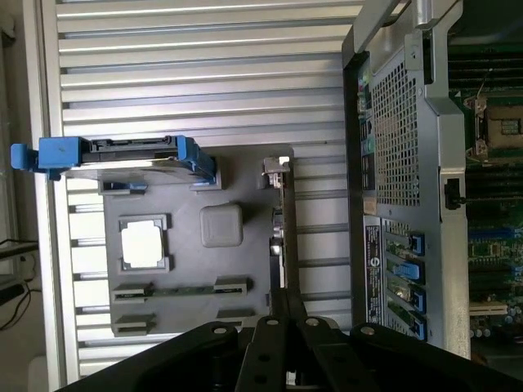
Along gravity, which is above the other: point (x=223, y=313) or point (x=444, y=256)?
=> point (x=444, y=256)
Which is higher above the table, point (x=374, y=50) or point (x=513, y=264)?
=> point (x=374, y=50)
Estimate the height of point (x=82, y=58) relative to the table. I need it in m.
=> 0.000
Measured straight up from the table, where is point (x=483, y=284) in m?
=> 0.018
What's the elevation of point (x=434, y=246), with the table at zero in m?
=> 0.159
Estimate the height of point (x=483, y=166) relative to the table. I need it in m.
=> 0.022
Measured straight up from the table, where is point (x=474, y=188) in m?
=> 0.020
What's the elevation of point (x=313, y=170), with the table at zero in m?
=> 0.000
